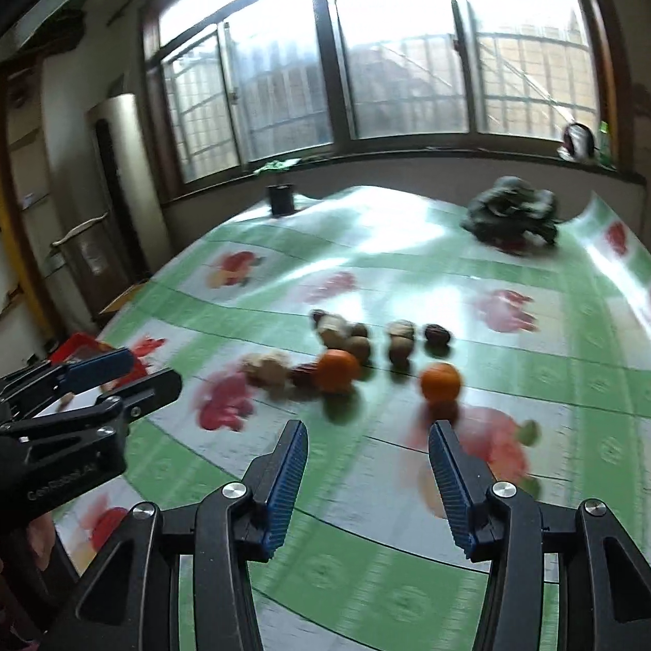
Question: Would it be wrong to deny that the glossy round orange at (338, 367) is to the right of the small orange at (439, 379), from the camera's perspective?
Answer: no

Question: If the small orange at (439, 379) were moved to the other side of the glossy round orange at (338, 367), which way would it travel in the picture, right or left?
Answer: left

